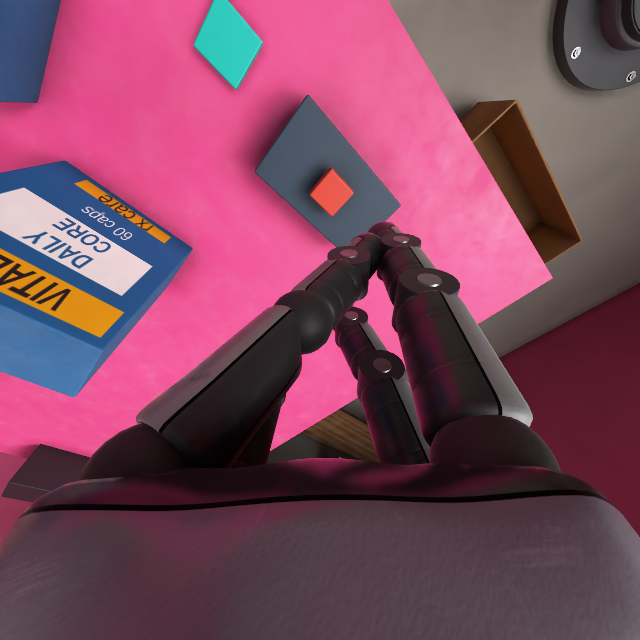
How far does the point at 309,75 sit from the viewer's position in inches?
11.25

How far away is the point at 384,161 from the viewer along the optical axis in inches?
13.25

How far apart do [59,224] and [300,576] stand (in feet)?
1.250

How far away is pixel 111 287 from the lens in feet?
0.885

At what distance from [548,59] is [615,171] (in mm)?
540

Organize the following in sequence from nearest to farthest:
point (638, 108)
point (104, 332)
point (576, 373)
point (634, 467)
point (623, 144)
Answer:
point (104, 332), point (638, 108), point (623, 144), point (634, 467), point (576, 373)

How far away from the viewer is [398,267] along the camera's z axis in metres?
0.092

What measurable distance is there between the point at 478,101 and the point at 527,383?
140.2 centimetres

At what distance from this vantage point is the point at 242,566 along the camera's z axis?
0.025 metres

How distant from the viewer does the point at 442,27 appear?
0.802 metres

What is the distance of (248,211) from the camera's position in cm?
37.1

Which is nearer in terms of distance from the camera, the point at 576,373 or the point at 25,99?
the point at 25,99

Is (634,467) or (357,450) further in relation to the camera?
(357,450)

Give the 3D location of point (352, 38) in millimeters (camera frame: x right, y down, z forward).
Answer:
(33, -285, 269)

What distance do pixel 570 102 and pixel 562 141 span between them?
0.385 feet

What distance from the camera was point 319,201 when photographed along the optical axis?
293 mm

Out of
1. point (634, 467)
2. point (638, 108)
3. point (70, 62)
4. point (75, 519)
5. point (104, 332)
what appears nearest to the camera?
point (75, 519)

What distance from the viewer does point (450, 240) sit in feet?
1.319

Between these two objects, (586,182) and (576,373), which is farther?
(576,373)

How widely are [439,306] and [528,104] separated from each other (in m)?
1.320

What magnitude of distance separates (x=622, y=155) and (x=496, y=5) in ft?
2.438

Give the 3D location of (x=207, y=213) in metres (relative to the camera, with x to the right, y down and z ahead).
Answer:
(-0.157, -0.149, 0.371)

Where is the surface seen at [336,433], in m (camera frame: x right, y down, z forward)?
(0.097, 0.665, 1.560)
